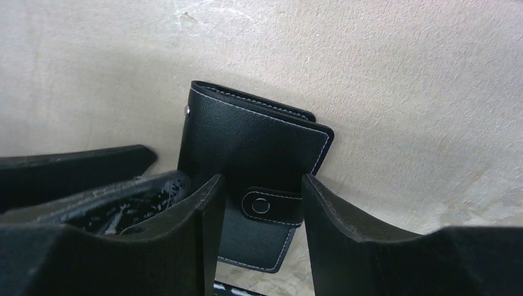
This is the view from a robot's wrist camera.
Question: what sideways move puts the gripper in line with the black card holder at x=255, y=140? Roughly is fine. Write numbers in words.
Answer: left by four millimetres

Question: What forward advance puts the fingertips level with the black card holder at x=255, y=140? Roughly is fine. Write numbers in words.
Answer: ten millimetres

